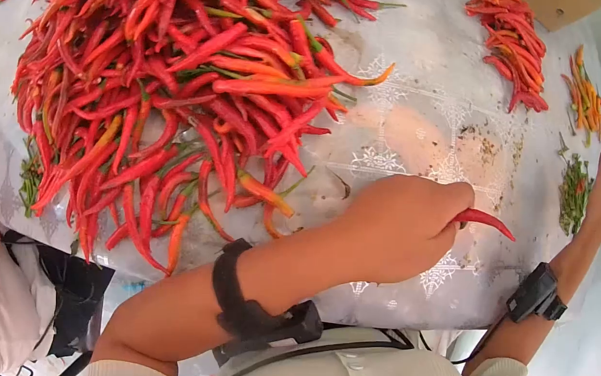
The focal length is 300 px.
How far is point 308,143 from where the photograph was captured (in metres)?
0.261

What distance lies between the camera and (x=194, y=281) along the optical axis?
20.6 centimetres

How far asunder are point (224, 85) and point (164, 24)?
0.071 meters

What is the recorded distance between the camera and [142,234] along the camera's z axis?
0.232 metres

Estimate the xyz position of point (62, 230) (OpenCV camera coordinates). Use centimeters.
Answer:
(-25.0, 4.7, 23.9)

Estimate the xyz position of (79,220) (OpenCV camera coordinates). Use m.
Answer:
(-0.215, 0.034, 0.232)

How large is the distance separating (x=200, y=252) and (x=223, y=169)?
8.1 centimetres

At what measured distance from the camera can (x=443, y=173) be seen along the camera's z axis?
0.919 ft

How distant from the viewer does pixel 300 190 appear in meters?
0.260

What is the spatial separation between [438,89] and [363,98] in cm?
9.1

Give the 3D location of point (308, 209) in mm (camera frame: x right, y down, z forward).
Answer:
(7, 18, 263)

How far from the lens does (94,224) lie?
0.235 meters

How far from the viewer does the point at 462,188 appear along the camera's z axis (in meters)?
0.209

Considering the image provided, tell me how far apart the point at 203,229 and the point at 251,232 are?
0.043 m

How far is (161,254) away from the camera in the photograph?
0.827 feet

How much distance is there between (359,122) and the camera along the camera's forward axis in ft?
0.880
